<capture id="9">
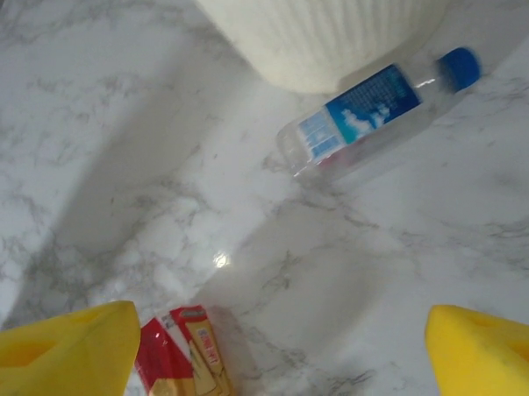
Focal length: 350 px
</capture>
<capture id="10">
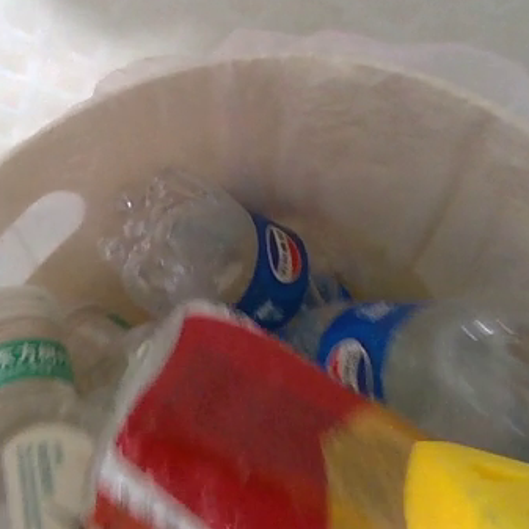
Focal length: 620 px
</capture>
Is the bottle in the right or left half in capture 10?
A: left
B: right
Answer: A
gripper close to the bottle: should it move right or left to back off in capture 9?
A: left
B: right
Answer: A
